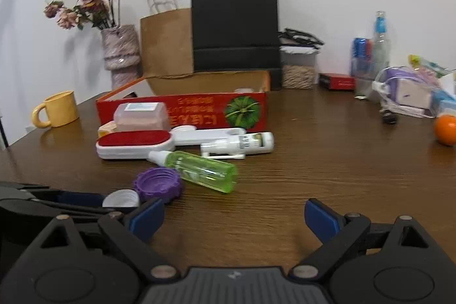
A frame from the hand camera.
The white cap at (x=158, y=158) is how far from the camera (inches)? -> 11.9 inches
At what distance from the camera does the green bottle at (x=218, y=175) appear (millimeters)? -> 254 millimeters
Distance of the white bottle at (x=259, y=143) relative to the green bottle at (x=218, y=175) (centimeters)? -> 9.5 centimeters
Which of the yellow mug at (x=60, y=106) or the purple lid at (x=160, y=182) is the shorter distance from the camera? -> the purple lid
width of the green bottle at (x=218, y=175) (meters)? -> 0.031 meters
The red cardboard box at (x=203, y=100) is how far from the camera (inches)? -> 15.3 inches
